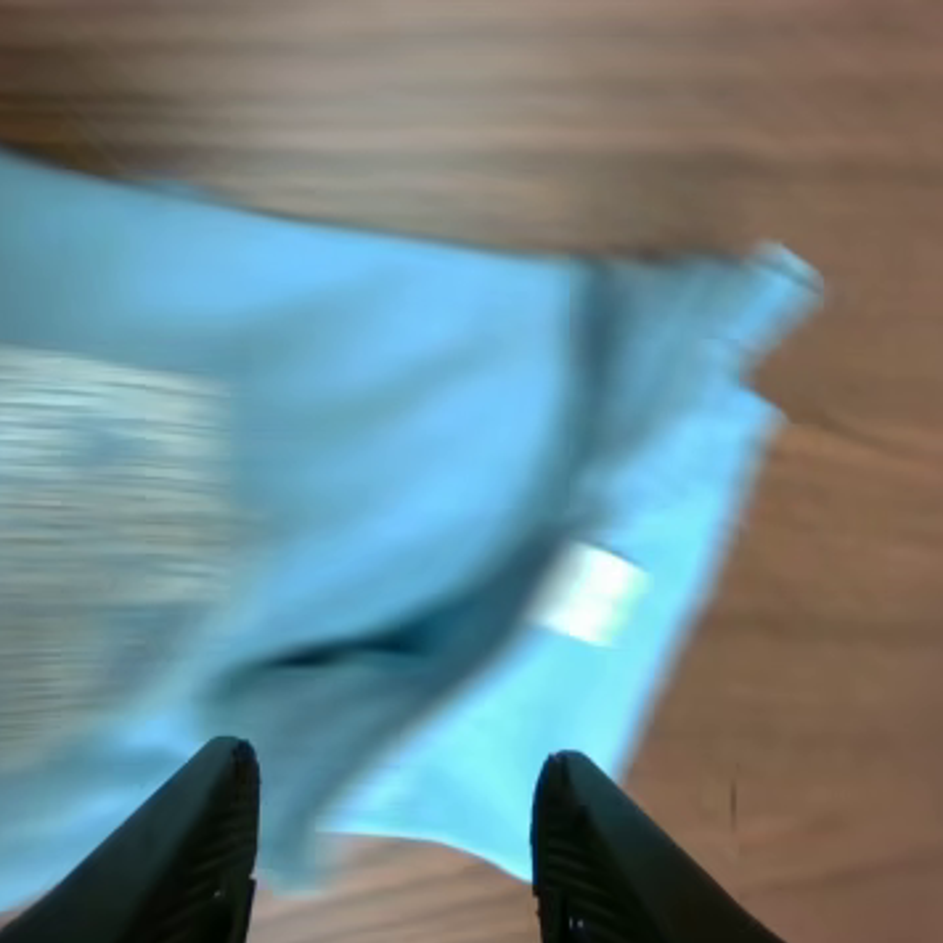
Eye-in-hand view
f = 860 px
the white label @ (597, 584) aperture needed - 0.029 m
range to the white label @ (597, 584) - 0.261 m
